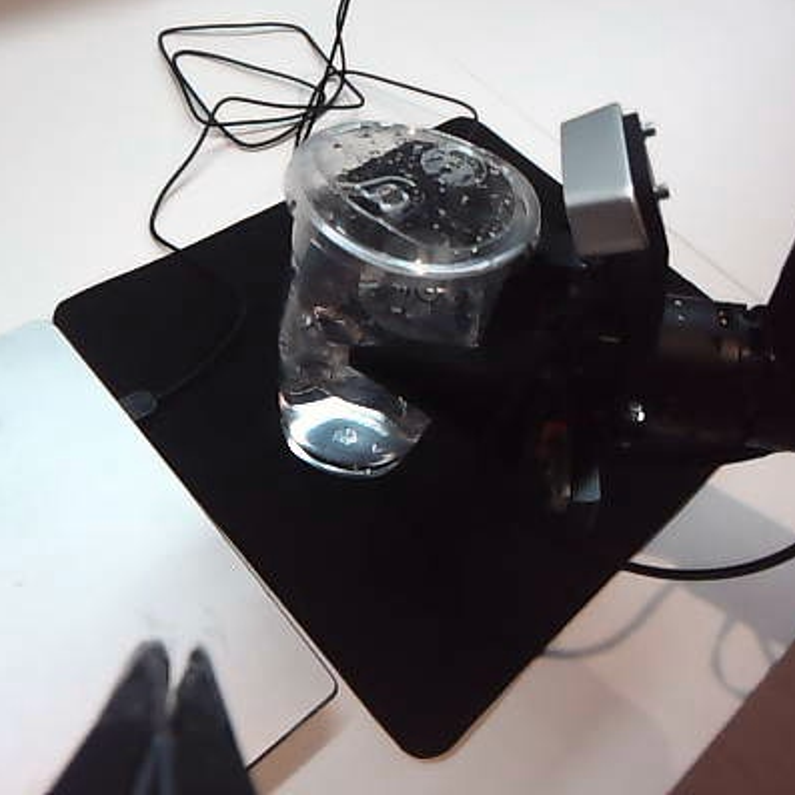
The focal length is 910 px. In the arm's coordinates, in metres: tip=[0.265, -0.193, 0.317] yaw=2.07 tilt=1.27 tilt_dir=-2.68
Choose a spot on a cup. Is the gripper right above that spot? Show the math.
Cup: at (413, 223)
Going straight down, the gripper lands: below the image
Gap right in the image ≈ 0.078 m
Gap up in the image ≈ 0.218 m
Image right, in the arm's axes = (cos(yaw), sin(yaw)) = (cos(2.07), sin(2.07)) = (-0.479, 0.878)
Image up, in the arm's axes = (-sin(yaw), cos(yaw)) = (-0.878, -0.479)
Move = gap right × image right + gap up × image up = 0.078 × (-0.479, 0.878) + 0.218 × (-0.878, -0.479) = (-0.229, -0.036) m
New position = tip + move = (0.265, -0.193) + (-0.229, -0.036) = (0.036, -0.229) m
Length of the move = √((-0.229)² + (-0.036)²) = 0.232 m
Lined up (within 0.02 m)? 0.232 ≥ 0.02, so no
